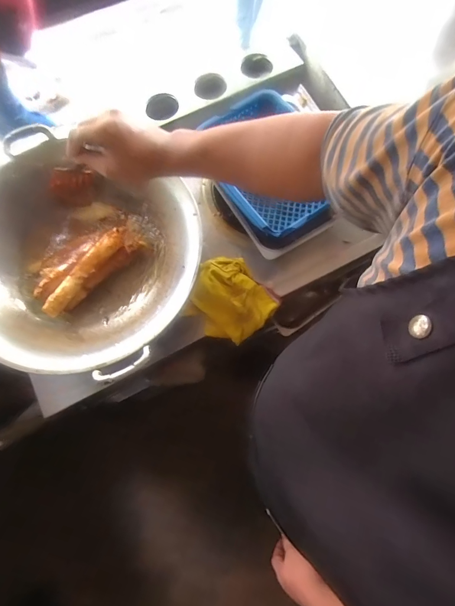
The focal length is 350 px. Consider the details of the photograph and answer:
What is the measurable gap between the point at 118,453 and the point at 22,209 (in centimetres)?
125.3

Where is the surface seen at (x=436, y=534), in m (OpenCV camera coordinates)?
(0.117, 0.130, 0.198)

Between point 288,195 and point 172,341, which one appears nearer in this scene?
point 288,195

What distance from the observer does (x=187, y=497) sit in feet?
5.090

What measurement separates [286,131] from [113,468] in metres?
1.555

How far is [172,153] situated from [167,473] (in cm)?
149.9

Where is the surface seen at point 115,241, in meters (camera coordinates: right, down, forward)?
(-0.224, -0.123, 0.705)

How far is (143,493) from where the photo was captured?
151.4 cm

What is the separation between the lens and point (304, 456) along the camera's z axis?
32.8 centimetres

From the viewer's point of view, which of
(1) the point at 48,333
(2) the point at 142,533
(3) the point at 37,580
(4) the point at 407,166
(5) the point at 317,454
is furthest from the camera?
(2) the point at 142,533

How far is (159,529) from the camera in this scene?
4.699 ft

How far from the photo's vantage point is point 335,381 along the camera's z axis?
287 mm

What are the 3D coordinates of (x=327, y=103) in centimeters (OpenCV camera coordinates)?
(25.4, -50.5, 89.3)

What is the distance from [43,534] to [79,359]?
3.623 feet

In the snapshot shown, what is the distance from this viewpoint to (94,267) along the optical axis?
27.42 inches

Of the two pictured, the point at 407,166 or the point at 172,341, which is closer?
the point at 407,166

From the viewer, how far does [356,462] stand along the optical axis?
263 millimetres

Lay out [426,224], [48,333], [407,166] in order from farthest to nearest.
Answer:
[48,333], [407,166], [426,224]

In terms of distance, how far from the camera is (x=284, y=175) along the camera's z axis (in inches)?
18.00

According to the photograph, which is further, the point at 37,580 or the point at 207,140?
the point at 37,580

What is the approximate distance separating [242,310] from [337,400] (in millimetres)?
428

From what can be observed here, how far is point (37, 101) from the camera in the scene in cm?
233.2

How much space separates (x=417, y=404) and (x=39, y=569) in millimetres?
1495
